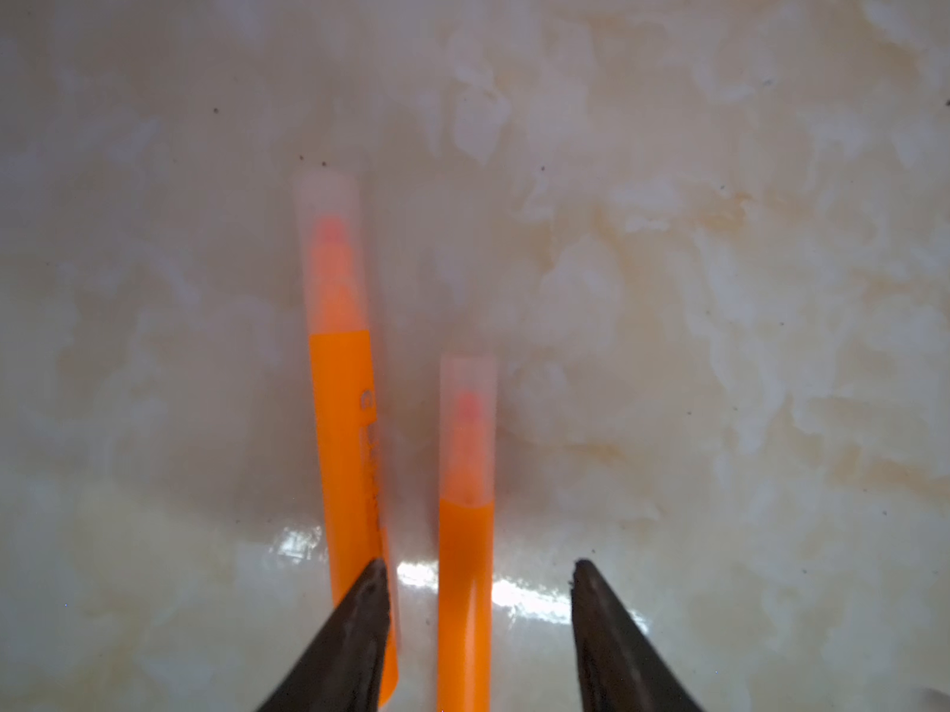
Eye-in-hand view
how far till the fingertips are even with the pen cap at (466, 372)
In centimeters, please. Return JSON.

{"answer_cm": 3.6}

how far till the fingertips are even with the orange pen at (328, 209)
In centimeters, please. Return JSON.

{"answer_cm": 4.8}

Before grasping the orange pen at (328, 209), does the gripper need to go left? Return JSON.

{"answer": true}

